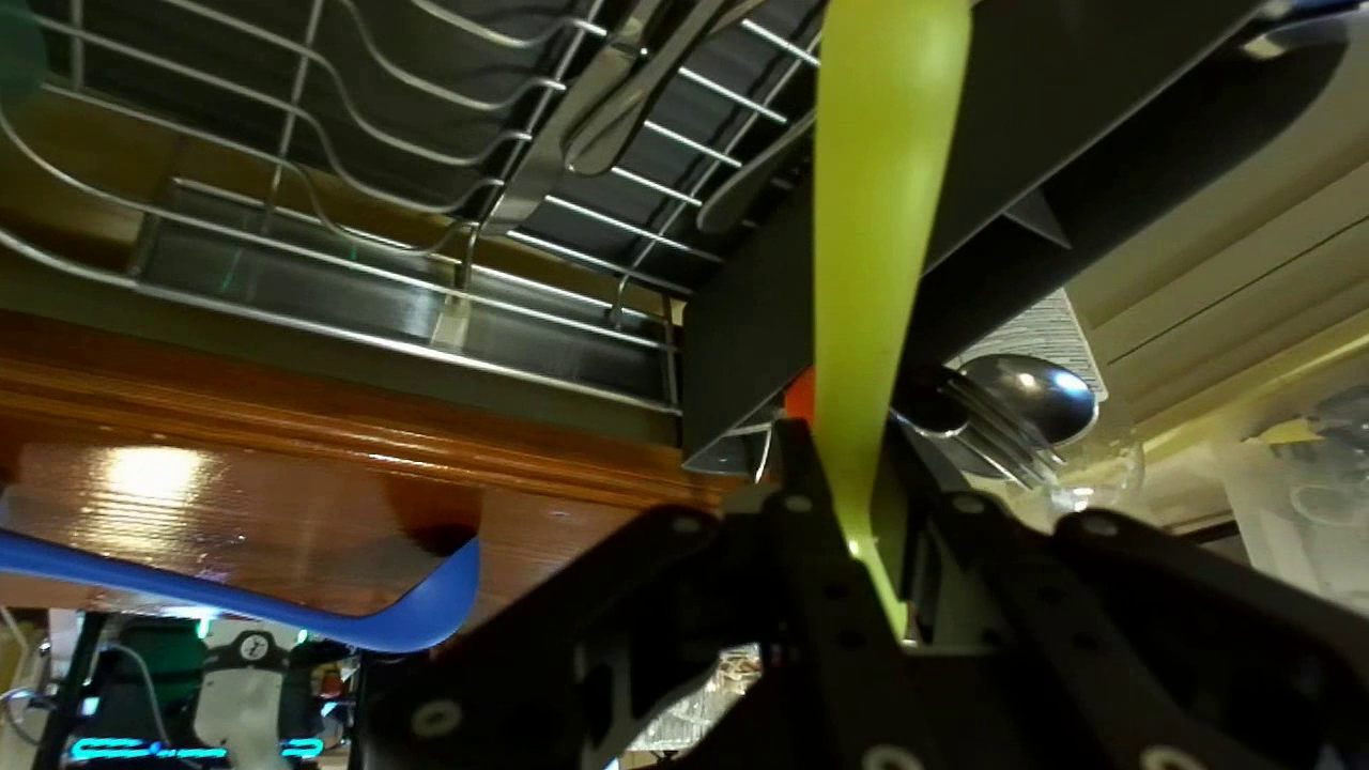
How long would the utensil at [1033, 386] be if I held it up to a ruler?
around 46 mm
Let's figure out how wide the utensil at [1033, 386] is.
around 25 mm
